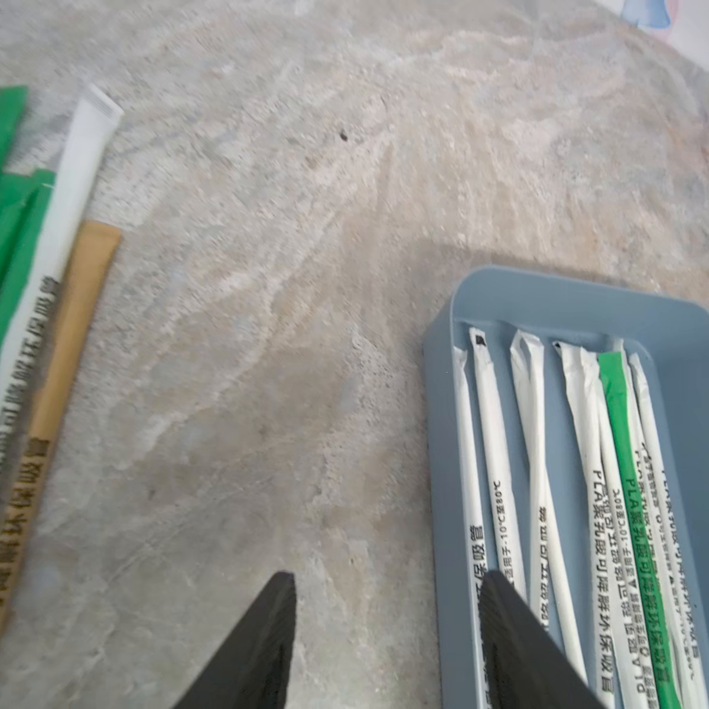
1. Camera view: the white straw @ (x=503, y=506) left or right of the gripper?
right
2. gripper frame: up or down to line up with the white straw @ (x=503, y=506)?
down
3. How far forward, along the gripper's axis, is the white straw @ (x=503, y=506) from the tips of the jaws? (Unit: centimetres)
7.3
